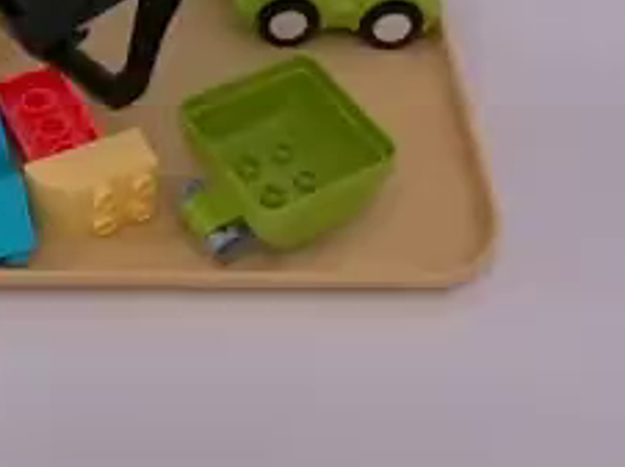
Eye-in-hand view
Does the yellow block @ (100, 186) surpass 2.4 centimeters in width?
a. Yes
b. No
a

